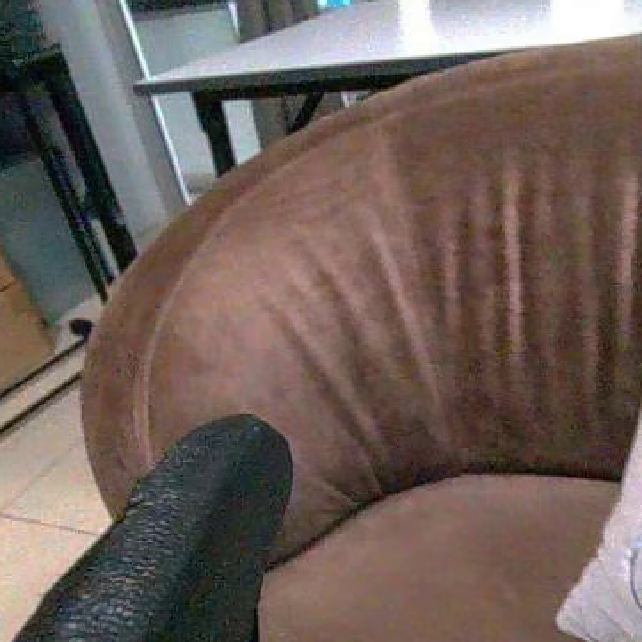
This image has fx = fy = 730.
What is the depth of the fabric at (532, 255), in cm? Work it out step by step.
True size ≈ 40.2 cm
Opposite edges: (486, 62), (586, 475)
Apparent size = √((586 − 486)² + (475 − 62)²) = 425 px
Distance from the camera = focal length × true size ÷ apparent size = 730 × 40.2 ÷ 425 = 69.0 cm
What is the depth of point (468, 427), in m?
0.71
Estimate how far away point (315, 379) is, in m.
0.65
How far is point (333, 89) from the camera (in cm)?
85.8
